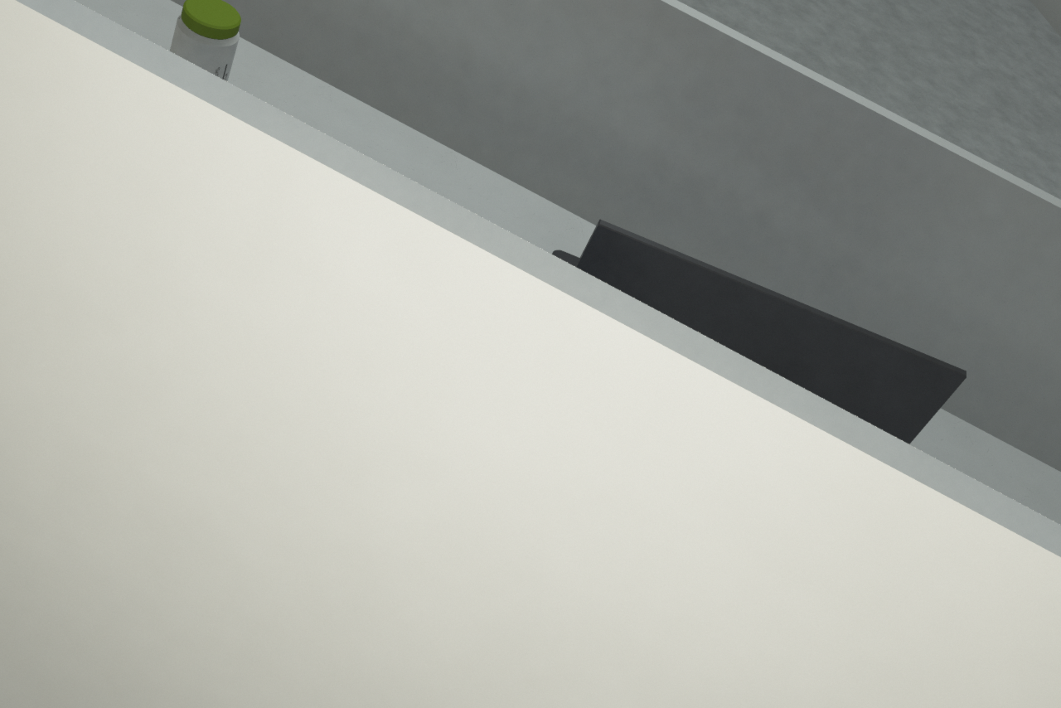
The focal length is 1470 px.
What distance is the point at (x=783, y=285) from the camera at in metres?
1.74

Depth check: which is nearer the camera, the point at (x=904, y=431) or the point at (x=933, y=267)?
point at (x=904, y=431)

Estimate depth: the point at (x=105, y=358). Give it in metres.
0.68

